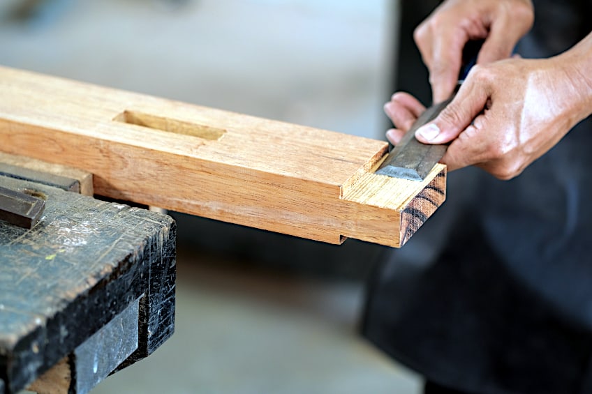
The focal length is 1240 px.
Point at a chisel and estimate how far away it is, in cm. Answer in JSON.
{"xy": [417, 151], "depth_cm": 85.9}
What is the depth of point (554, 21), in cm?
117.7
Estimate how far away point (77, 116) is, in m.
0.875
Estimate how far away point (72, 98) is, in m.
0.903
